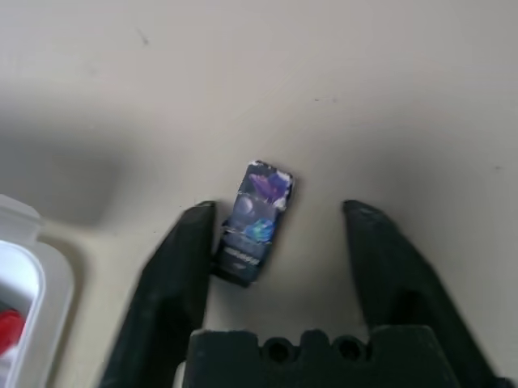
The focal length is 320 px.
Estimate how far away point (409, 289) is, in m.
0.077
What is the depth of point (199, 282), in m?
0.089
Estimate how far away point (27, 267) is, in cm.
11.5
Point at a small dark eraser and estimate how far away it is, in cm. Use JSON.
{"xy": [265, 191], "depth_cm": 11.4}
